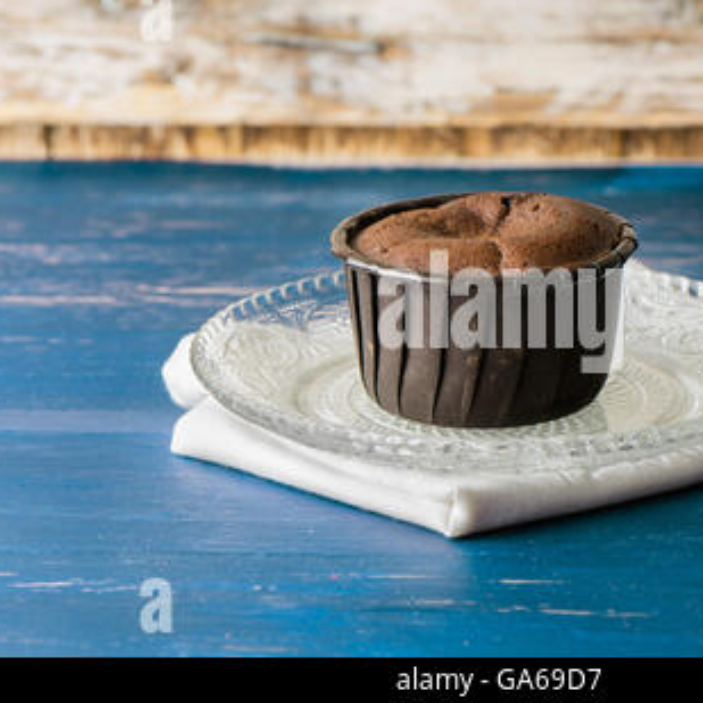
A string stretched from the scalloped glass plate rim @ 488,440 to the cracked muffin top @ 492,233 would measure 5.7 cm.
The distance from the camera to the chocolate muffin @ 522,292 is 47.7 cm.
Judging by eye, the brown paper cupcake liner is 48.3 cm from the camera.
The 3D distance between the white cloth napkin @ 526,492 and the spot at 121,533 comes to 9.0 cm.
From the viewpoint of this photo, the cracked muffin top is 51.1 cm away.
A string stretched from the chocolate muffin @ 522,292 to the spot at 440,331 would measure 2.1 cm.
The scalloped glass plate rim appears at a camera distance of 48.2 cm.
Along the camera's viewing axis, the white cloth napkin is 46.4 cm out.
